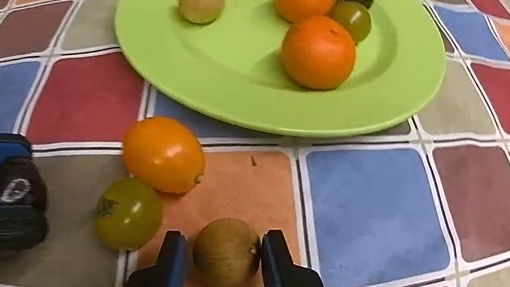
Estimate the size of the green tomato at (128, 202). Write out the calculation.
Real size ≈ 2.8 cm
Opposite edges: (128, 177), (128, 249)
Size in the image = 249 - 177 = 72 px
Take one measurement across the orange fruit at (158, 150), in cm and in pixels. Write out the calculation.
Real size ≈ 3.8 cm
Opposite edges: (127, 131), (201, 177)
Size in the image = √((201 - 127)² + (177 - 131)²) = 87 px
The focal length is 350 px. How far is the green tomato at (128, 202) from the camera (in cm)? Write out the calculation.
Depth = focal length × real size / size in the image = 350 × 2.8 / 72 = 13.6 cm
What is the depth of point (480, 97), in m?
0.194
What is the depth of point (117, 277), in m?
0.132
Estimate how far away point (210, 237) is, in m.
0.114
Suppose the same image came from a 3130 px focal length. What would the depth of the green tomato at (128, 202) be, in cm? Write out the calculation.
Depth = focal length × real size / size in the image = 3130 × 2.8 / 72 = 121.7 cm
